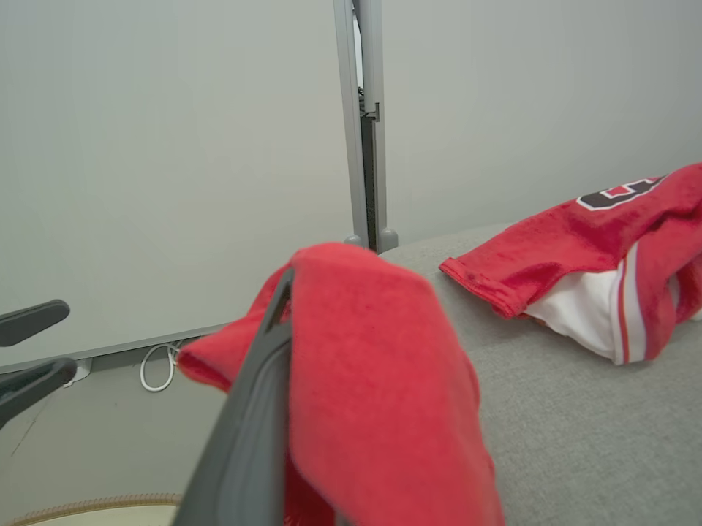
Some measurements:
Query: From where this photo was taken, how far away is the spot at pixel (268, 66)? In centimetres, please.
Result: 59
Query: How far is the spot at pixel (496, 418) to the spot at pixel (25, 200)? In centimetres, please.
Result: 80
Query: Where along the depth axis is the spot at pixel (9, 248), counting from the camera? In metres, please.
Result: 0.61
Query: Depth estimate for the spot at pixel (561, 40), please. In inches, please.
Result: 27
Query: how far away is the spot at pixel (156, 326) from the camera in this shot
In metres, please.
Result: 0.76
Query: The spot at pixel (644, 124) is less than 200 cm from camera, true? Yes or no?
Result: Yes.
